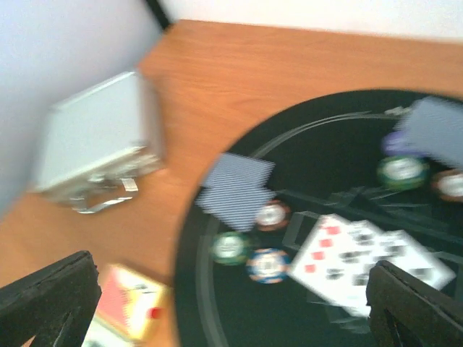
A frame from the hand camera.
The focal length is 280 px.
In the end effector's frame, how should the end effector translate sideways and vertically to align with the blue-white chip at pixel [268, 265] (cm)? right: 3.8; down: 17.0
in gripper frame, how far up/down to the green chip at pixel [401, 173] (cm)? down: 6.9
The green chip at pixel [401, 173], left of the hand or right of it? right
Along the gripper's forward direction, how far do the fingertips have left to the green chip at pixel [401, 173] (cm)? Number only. 22.4
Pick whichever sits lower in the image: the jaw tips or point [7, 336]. point [7, 336]
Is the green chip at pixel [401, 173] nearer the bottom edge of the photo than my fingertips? no
